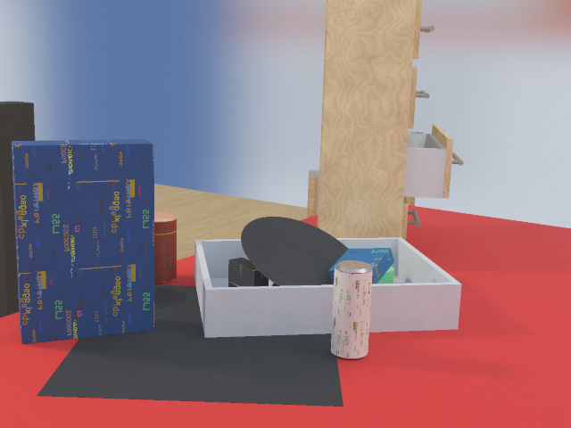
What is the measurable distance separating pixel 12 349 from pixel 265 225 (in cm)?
46.6

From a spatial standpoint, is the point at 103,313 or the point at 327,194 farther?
the point at 327,194

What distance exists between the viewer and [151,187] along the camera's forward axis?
3.650ft

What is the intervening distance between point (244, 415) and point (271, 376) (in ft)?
0.372

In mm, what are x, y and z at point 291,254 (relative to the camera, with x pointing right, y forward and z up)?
(10, 1300, -69)

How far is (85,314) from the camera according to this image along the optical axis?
1115 millimetres

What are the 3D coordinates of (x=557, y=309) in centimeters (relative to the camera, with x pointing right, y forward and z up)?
(47.1, 131.7, -16.6)

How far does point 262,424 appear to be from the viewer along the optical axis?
0.881m

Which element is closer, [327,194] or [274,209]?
[327,194]

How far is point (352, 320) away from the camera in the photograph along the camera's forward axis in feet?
3.457

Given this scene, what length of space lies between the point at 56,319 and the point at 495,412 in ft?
2.032

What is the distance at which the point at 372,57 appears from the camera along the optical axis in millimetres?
1445

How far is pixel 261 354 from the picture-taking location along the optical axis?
1.083m

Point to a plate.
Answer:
[291,251]

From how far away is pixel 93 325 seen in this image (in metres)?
1.123

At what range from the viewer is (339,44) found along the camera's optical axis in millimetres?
1445

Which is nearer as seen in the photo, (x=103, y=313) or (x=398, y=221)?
(x=103, y=313)

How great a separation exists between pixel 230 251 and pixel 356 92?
0.389 meters
